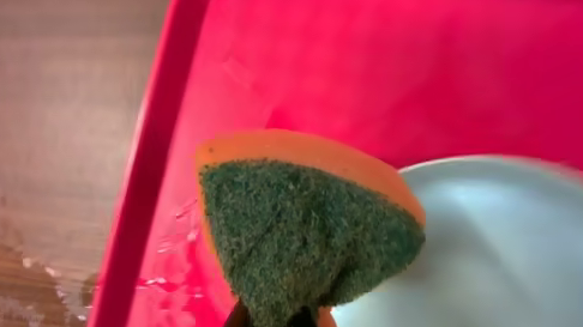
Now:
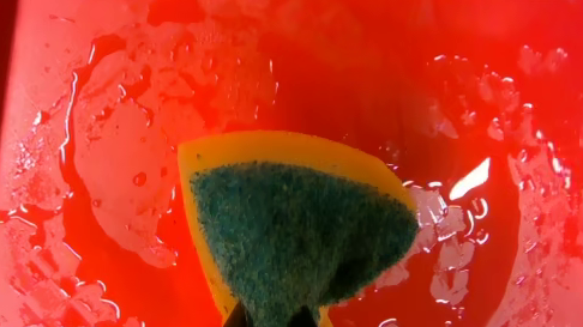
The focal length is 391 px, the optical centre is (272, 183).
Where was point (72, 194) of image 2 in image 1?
[192, 273]
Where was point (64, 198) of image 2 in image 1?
[186, 275]
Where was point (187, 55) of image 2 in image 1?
hidden
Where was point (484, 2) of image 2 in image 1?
[581, 110]
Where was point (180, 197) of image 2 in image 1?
hidden
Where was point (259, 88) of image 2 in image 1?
hidden
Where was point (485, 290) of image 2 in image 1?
out of view
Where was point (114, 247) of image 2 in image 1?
[218, 319]
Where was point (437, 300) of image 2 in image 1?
out of view
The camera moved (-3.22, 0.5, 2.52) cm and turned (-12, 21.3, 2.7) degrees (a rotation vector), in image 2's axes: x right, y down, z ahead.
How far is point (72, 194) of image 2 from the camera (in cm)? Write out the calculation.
Same point in image 1: (192, 273)
Lens distortion: small
With the camera's turn undone = (192, 273) rotated by (12, -21.3, -2.7) degrees = (28, 204)
Parallax in x = 28 - 72 = -44 px
Pixels from centre = 28 - 272 = -244 px
Depth = (focal length * move right - pixels from centre * move ahead) / parallax = (391 * (-3.22) - (-244) * 2.52) / (-44) = (-1259.02 - (-614.88)) / (-44) = -644.14 / (-44) = 14.6 cm
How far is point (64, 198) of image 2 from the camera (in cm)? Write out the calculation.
Same point in image 1: (186, 275)
Lens distortion: small
With the camera's turn undone = (186, 275) rotated by (12, -21.3, -2.7) degrees = (20, 207)
Parallax in x = 20 - 64 = -44 px
Pixels from centre = 20 - 272 = -252 px
Depth = (focal length * move right - pixels from centre * move ahead) / parallax = (391 * (-3.22) - (-252) * 2.52) / (-44) = (-1259.02 - (-635.04)) / (-44) = -623.98 / (-44) = 14.2 cm
